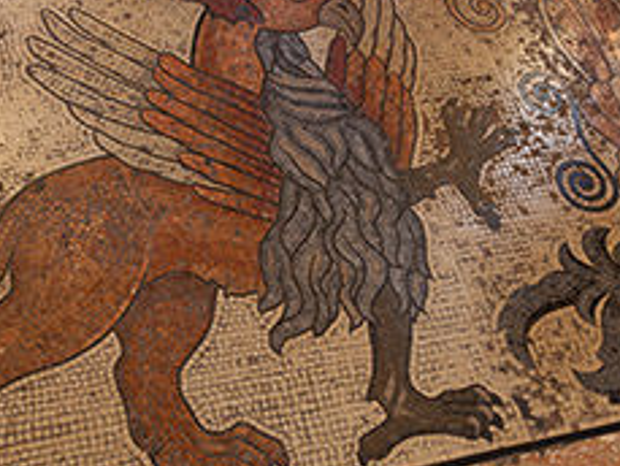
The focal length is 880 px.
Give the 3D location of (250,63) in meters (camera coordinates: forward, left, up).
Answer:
(1.53, 0.11, 0.30)

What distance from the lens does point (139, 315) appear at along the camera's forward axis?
1267 millimetres

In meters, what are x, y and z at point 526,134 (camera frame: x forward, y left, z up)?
(1.56, -0.38, 0.18)

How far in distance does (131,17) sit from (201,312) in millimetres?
579

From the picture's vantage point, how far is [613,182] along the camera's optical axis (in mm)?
1545

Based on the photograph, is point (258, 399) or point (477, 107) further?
point (477, 107)

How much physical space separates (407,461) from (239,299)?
1.08ft

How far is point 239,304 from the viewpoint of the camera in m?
1.31

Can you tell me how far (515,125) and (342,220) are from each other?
39cm

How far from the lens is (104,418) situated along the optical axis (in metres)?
1.19

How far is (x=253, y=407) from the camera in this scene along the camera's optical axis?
4.05 ft

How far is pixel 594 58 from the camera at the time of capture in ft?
5.51

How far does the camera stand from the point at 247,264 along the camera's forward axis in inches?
52.8

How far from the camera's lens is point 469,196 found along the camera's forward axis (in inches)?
58.1

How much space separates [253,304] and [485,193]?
17.7 inches

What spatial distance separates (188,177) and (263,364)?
0.33 m

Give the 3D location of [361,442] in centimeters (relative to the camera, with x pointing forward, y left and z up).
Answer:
(125, -7, -29)

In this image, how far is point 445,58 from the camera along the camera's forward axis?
1614mm

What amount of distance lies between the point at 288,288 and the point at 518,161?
0.48m
